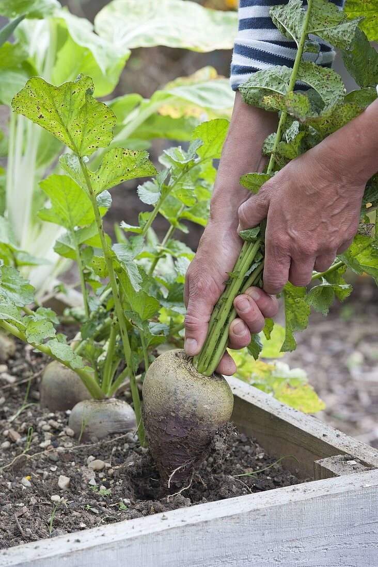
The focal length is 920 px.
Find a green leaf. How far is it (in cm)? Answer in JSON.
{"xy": [67, 113], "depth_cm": 100.3}
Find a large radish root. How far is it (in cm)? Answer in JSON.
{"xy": [182, 414], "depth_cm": 102.4}
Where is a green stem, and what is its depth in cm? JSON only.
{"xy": [244, 258], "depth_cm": 103.7}
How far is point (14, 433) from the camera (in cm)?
124.2
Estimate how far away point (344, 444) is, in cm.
110.6
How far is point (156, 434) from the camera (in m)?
1.05
